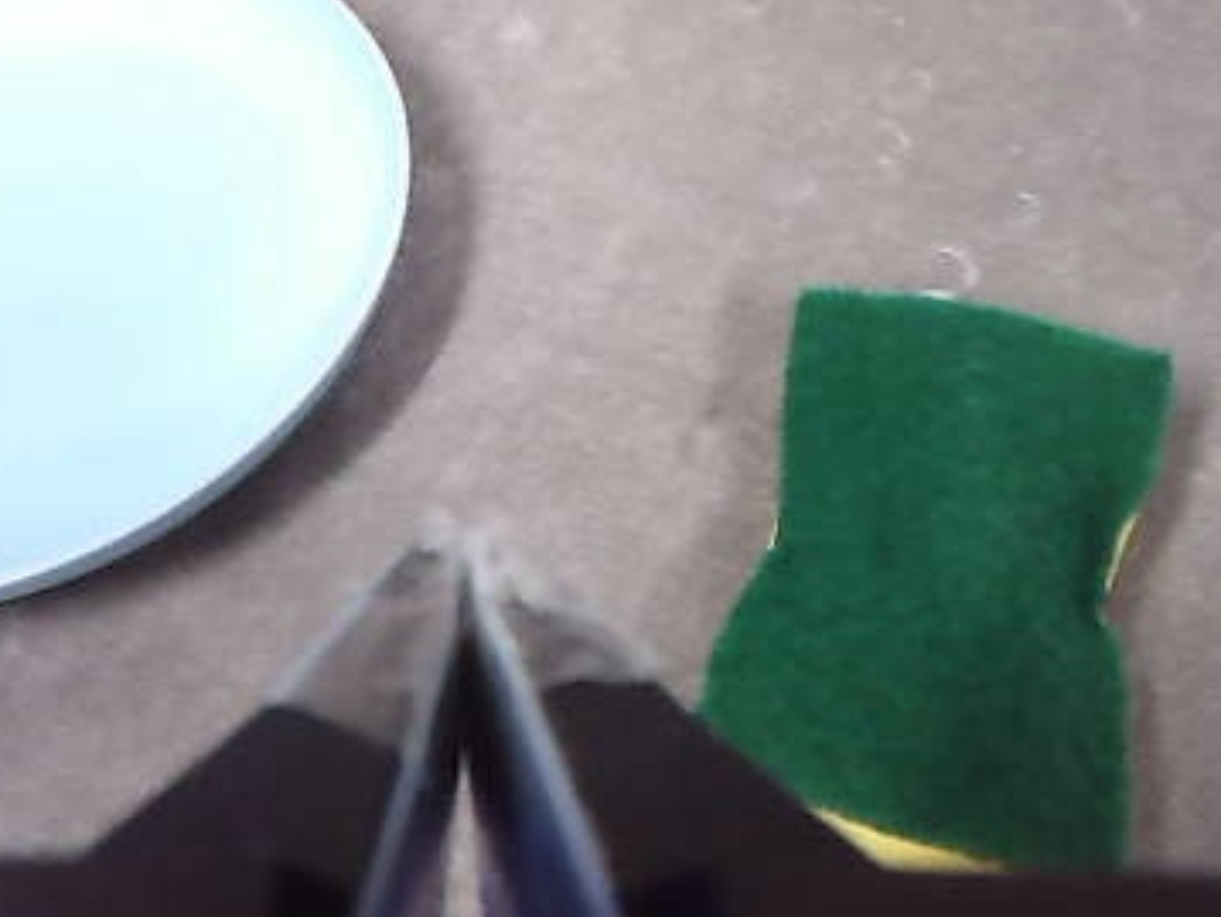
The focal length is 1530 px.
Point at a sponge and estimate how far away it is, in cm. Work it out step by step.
Location: (912, 656)
Edges: (761, 565), (1104, 598)
Span in the image = sqrt((1104 - 761)^2 + (598 - 565)^2) = 345 px
Physical span ≈ 5.7 cm
Distance = focal length * physical span / span in the image = 1530 * 5.7 / 345 = 25.3 cm
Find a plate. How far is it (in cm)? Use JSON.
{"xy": [11, 236], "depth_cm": 37.2}
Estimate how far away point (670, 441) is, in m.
0.321
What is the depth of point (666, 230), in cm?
35.4
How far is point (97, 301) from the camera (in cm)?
35.6
